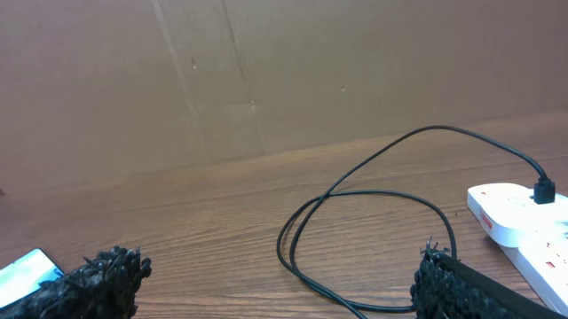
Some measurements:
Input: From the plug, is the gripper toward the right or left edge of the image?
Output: Left
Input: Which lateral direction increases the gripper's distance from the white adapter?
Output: Left
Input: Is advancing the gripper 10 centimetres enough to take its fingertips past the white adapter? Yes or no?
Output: No
